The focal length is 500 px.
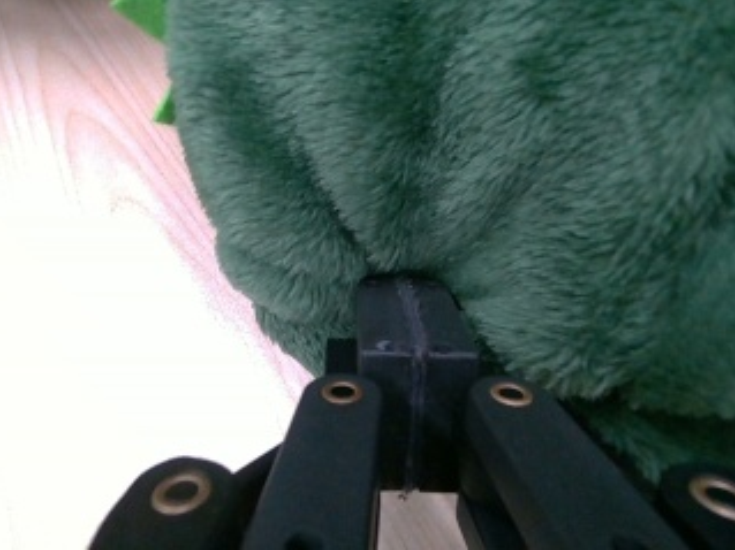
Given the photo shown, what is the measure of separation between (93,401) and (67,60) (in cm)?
12.8

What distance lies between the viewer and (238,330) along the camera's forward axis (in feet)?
0.40

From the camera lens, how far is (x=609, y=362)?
75mm

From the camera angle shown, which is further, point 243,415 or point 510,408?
point 243,415

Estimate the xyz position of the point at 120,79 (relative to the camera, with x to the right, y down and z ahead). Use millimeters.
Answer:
(-84, -67, 166)

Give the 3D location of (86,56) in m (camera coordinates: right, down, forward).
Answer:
(-0.101, -0.078, 0.174)

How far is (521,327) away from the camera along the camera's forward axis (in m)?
0.08

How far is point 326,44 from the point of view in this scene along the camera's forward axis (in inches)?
3.44

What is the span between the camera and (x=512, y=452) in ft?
0.20

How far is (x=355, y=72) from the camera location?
0.09 m

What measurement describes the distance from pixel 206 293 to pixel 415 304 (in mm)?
64

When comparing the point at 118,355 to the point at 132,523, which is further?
the point at 118,355

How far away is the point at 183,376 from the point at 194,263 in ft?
0.10

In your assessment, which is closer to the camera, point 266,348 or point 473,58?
point 473,58

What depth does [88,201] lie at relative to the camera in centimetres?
14.6

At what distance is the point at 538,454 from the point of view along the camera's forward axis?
0.06 meters

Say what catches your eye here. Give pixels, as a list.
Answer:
- plush [551, 171]

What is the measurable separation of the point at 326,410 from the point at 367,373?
1.2 centimetres
